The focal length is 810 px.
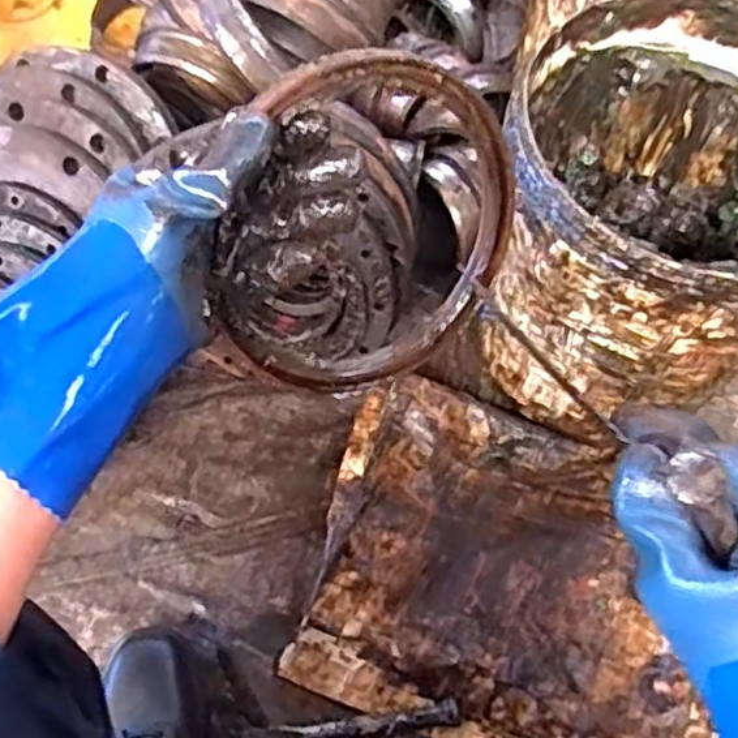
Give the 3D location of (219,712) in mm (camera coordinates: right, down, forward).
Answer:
(-141, 323, 745)

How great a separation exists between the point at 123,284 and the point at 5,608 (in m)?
0.145

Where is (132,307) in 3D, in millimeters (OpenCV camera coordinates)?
(-106, -27, 362)

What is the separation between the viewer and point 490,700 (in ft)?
2.383

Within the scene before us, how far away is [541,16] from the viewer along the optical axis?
0.862 metres

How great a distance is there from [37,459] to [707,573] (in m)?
0.265

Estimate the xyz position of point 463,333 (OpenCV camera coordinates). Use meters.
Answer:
(0.106, -0.039, 0.917)

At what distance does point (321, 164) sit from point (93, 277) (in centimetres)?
12.5

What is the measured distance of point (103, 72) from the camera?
32.67 inches

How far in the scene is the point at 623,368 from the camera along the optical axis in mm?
712

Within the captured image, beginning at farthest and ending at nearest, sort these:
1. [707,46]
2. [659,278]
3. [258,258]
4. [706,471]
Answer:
[707,46] > [659,278] > [258,258] > [706,471]

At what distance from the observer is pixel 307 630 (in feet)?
2.455

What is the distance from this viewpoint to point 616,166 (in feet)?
2.831

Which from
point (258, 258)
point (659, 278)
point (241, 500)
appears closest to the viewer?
point (258, 258)

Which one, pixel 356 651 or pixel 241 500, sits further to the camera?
pixel 241 500

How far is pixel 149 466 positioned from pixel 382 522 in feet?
0.844

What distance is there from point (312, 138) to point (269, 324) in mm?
466

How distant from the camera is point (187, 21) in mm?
913

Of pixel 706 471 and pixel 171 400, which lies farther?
pixel 171 400

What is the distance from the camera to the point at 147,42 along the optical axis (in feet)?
2.975

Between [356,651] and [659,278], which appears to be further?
[356,651]

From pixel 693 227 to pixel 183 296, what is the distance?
651 mm

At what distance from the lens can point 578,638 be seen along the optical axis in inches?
29.45
